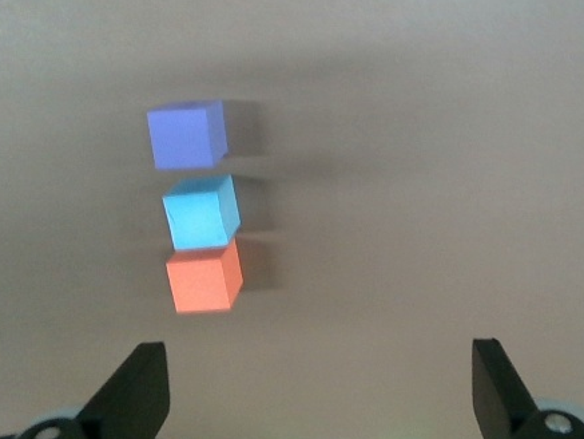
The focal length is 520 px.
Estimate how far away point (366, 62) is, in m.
0.55
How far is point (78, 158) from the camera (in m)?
0.59
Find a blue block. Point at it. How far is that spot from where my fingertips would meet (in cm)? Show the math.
Where the fingertips would meet: at (320, 348), depth ≈ 16.4 cm
Blue block: at (201, 205), depth ≈ 53.7 cm
Forward = object depth − fingertip depth = 53.7 − 16.4 = 37.3 cm
Right of the fingertips ≈ -14.9 cm
Down from the fingertips ≈ -1.3 cm
Distance = √(forward² + right² + down²) = √(37.3² + (-14.9)² + (-1.3)²) = 40.2 cm
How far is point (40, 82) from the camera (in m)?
0.57
